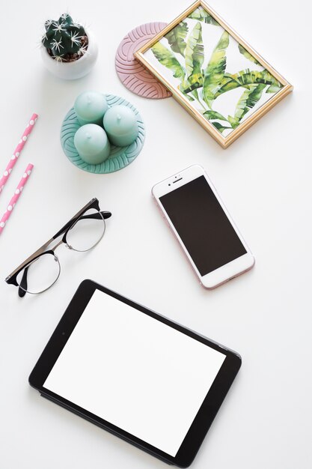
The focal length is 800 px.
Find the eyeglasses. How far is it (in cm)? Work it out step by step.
Location: (47, 258)
Edges: (19, 288), (102, 211)
Apparent size = sqrt((102 - 19)^2 + (288 - 211)^2) = 113 px
Physical size: about 12.9 cm
Distance from the camera = focal length * physical size / apparent size = 800 * 12.9 / 113 = 91.3 cm
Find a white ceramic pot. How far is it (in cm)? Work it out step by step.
Location: (74, 66)
Edges: (48, 70), (97, 52)
Apparent size = sqrt((97 - 48)^2 + (70 - 52)^2) = 52 px
Physical size: about 5.8 cm
Distance from the camera = focal length * physical size / apparent size = 800 * 5.8 / 52 = 89.2 cm
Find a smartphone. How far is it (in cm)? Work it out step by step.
Location: (203, 226)
Edges: (173, 175), (233, 277)
Apparent size = sqrt((233 - 173)^2 + (277 - 175)^2) = 118 px
Physical size: about 13.2 cm
Distance from the camera = focal length * physical size / apparent size = 800 * 13.2 / 118 = 89.5 cm
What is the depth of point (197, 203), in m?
0.90
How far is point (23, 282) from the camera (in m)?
0.89
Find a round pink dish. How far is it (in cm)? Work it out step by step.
Location: (136, 69)
Edges: (135, 28), (143, 97)
Apparent size = sqrt((143 - 135)^2 + (97 - 28)^2) = 69 px
Physical size: about 8.0 cm
Distance from the camera = focal length * physical size / apparent size = 800 * 8.0 / 69 = 92.8 cm
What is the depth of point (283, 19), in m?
0.92
